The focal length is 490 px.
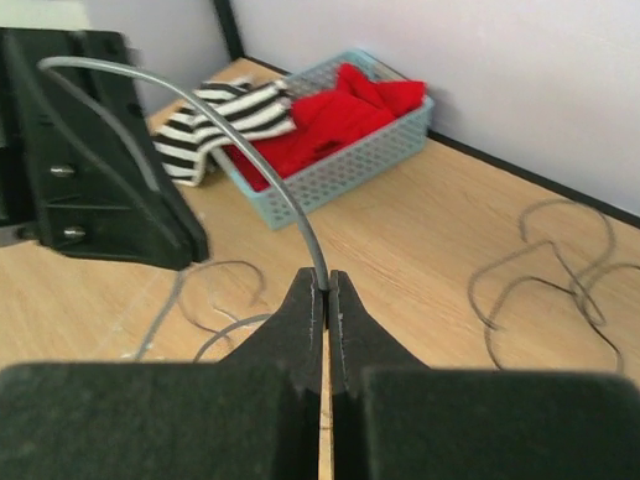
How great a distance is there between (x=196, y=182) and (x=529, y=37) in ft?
1.65

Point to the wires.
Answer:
(561,282)

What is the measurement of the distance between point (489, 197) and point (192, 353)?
431 millimetres

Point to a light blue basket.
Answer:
(363, 158)

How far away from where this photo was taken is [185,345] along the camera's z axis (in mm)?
586

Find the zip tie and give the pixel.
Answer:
(303, 227)

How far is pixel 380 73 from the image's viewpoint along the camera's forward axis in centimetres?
75.5

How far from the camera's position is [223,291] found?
628 millimetres

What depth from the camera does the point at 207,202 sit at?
2.424ft

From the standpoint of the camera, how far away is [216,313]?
1.996 ft

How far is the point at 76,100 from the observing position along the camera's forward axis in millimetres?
213

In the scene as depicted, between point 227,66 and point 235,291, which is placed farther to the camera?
point 227,66

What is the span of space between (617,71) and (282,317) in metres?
0.57

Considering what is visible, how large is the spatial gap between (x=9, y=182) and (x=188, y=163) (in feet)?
1.90

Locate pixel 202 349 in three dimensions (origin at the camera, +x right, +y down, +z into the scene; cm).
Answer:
(-13.7, 12.8, 58.0)

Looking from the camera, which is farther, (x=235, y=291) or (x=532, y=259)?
(x=235, y=291)

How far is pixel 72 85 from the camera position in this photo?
0.703 feet

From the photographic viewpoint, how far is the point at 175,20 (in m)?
0.91

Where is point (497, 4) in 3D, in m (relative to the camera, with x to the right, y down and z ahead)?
(0.212, -0.283, 0.561)
